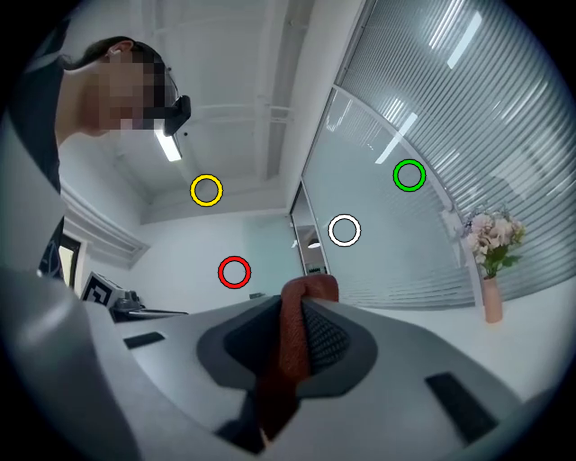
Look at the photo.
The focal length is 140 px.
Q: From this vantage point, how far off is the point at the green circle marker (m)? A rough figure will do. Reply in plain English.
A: Looks like 0.5 m.
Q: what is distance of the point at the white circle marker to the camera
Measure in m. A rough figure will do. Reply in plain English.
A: Roughly 1.0 m from the viewpoint.
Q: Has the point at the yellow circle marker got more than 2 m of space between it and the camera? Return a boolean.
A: True
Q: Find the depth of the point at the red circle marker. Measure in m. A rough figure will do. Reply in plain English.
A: Somewhere near 2.1 m.
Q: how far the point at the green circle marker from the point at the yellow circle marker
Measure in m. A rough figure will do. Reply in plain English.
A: About 3.3 m apart.
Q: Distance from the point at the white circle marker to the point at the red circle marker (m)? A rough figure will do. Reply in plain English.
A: roughly 1.8 m
